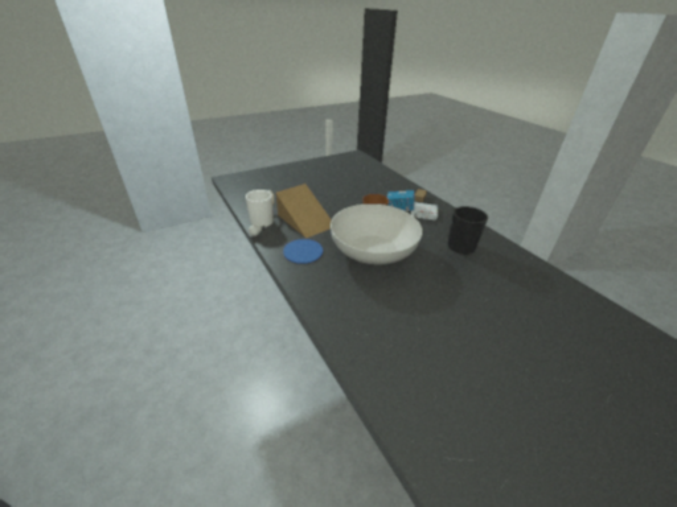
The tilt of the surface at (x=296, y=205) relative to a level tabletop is 26 deg.
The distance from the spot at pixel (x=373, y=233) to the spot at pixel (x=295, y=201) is 0.25 m.
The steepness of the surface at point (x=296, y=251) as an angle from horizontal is 0 deg.
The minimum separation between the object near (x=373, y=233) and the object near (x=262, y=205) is 0.20 m.
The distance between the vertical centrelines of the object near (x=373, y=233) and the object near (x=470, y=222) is 0.24 m.
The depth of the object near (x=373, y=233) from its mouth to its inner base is 0.07 m.
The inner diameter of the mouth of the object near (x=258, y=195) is 0.07 m.
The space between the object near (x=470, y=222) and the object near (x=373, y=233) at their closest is 0.09 m.
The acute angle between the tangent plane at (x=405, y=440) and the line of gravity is 90 deg.
